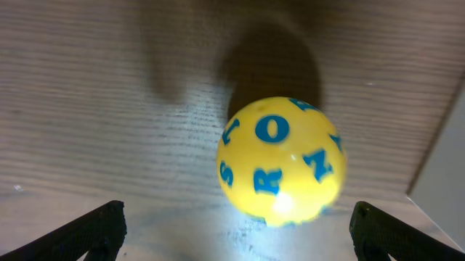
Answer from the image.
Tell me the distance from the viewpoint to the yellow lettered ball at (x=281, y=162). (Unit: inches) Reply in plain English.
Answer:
The yellow lettered ball at (x=281, y=162) appears at a camera distance of 4 inches.
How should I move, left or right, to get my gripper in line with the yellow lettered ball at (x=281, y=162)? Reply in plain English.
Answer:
In this image, the yellow lettered ball at (x=281, y=162) sits on the gripper's right.
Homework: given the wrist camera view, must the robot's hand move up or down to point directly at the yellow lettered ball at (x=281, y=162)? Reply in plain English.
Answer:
To aim directly at the yellow lettered ball at (x=281, y=162), the end effector must shift, in its own camera frame, up.
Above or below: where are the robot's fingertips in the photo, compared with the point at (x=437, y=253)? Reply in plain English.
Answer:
In the photo, the robot's fingertips are above the point at (x=437, y=253).
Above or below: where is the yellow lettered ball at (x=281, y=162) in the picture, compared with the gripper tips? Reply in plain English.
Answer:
The yellow lettered ball at (x=281, y=162) appears above the gripper tips in the picture.
